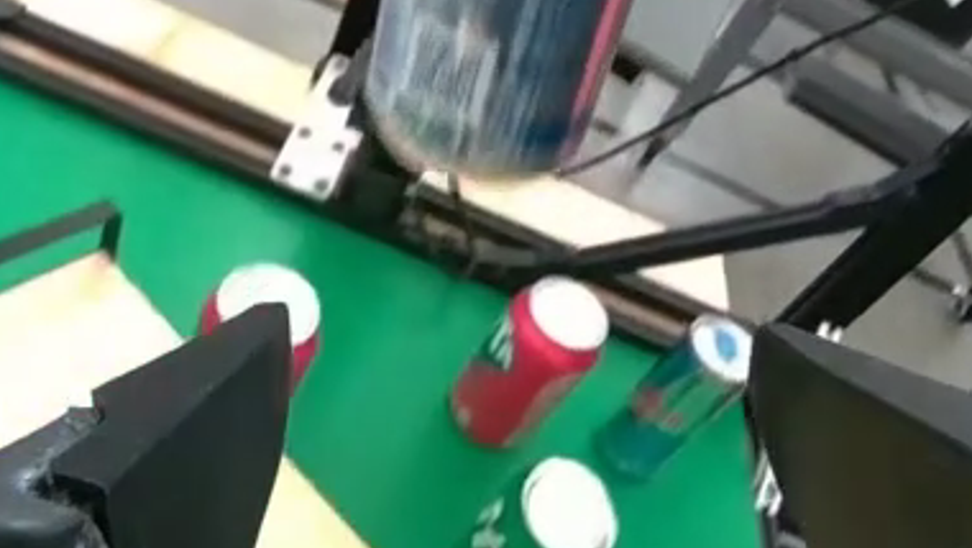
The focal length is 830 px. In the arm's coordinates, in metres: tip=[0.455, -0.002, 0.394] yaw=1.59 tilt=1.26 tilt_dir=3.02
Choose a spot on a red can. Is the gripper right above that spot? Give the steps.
Red can: pixel (535, 357)
Spot straight below the gripper: below the picture
Gap right in the picture ≈ 0.165 m
Gap up in the picture ≈ 0.271 m
Picture right, in the arm's axes = (cos(yaw), sin(yaw)) = (cos(1.59), sin(1.59)) = (-0.019, 1.000)
Picture up, in the arm's axes = (-sin(yaw), cos(yaw)) = (-1.000, -0.019)
Move = gap right × picture right + gap up × picture up = 0.165 × (-0.019, 1.000) + 0.271 × (-1.000, -0.019) = (-0.274, 0.160) m
Goal = tip + move = (0.455, -0.002) + (-0.274, 0.160) = (0.181, 0.158) m
Distance to move = √((-0.274)² + 0.160²) = 0.317 m
Lined up (within 0.02 m)? 0.317 ≥ 0.02, so no
